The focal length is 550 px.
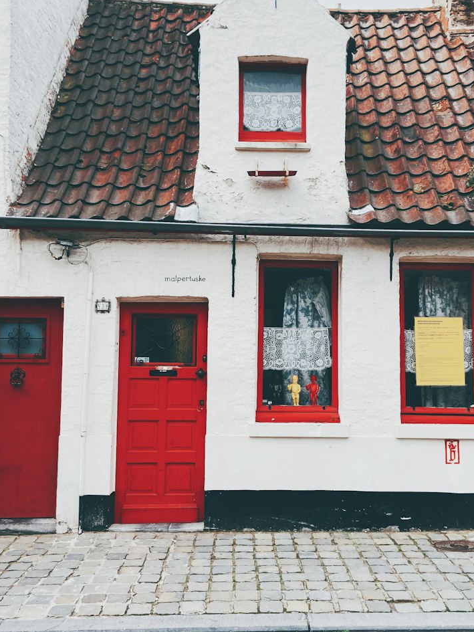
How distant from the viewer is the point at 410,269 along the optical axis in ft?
21.6

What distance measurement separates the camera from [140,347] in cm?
667

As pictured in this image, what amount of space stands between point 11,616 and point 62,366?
273cm

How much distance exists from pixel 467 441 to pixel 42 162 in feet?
19.9

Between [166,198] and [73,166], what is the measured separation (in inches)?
52.3

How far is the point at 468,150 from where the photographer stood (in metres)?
6.89

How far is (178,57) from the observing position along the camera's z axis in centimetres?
842

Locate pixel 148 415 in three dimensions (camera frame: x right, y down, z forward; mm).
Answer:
(-1027, 1166, 6513)

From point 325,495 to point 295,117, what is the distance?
14.8ft

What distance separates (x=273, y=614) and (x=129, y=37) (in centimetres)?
831

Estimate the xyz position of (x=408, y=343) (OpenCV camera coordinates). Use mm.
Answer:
(2059, 329, 6517)

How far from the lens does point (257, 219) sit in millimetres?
6454

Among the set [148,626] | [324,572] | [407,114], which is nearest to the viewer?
[148,626]

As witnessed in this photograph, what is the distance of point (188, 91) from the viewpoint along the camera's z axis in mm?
7829

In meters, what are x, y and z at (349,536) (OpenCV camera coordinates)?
(1.24, 2.42, 5.97)

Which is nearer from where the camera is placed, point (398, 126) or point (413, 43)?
point (398, 126)

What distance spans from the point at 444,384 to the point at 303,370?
1665 mm

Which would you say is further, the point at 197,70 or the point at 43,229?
the point at 197,70

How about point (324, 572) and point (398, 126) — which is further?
point (398, 126)

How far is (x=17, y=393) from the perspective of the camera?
657cm

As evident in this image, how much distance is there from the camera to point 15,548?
578 cm

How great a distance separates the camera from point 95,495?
6.23m

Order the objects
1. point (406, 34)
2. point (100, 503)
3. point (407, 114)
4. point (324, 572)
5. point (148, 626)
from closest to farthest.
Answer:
point (148, 626) < point (324, 572) < point (100, 503) < point (407, 114) < point (406, 34)
